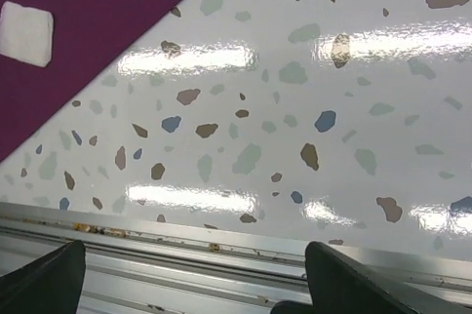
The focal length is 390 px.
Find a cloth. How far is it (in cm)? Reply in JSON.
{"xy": [24, 34], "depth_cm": 35.9}
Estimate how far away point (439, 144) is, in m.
0.236
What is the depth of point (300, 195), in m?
0.279
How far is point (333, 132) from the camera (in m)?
0.261
